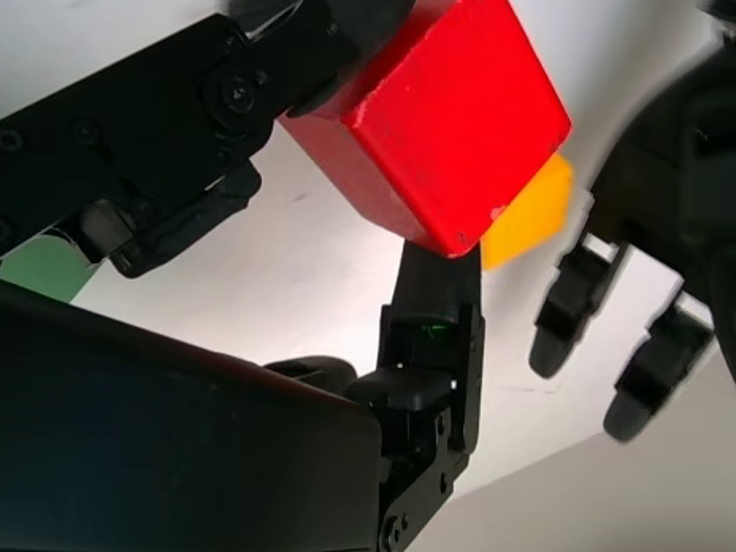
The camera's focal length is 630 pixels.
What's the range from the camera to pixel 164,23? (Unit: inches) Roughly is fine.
8 in
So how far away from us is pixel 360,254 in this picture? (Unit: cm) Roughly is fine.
34 cm
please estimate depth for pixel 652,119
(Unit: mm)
280 mm
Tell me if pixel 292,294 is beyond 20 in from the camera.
no
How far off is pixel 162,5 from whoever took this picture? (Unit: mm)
196 mm
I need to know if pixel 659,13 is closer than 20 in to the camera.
yes
